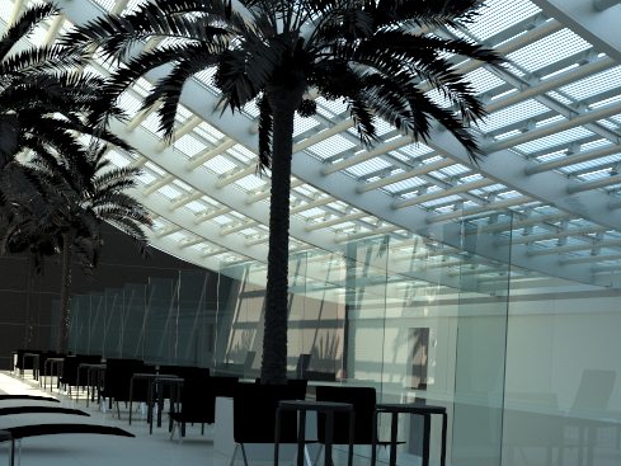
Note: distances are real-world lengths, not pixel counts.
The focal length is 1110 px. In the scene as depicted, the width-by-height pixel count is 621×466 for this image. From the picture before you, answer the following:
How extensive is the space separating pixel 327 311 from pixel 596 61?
5.12 m

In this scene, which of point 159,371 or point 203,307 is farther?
point 203,307

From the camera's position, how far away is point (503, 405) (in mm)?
10157

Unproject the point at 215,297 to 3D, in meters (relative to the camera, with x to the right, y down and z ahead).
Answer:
(-1.74, 1.20, 20.23)

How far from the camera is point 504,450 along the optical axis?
10.1 meters

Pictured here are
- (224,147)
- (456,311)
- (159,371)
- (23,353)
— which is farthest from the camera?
(23,353)

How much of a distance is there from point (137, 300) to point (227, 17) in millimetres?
14171

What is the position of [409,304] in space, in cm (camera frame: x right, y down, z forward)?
(110, 80, 1230)

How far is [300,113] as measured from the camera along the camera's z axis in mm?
13893

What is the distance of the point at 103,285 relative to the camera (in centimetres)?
4263

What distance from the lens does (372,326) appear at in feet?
42.1

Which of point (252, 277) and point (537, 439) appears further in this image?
point (252, 277)

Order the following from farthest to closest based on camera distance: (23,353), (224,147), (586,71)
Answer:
(23,353)
(224,147)
(586,71)

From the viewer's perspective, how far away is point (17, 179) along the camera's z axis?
21735 mm

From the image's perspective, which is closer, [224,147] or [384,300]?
[384,300]

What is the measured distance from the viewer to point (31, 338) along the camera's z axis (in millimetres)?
38495

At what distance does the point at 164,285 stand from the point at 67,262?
8.19 meters

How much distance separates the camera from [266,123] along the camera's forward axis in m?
15.0

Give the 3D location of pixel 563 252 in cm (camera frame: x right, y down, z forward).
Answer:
(216, 17, 947)

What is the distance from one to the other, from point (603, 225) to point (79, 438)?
25.5ft

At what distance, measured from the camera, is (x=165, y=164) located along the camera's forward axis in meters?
30.9

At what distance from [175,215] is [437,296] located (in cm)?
2609

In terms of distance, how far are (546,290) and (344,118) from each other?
13676mm
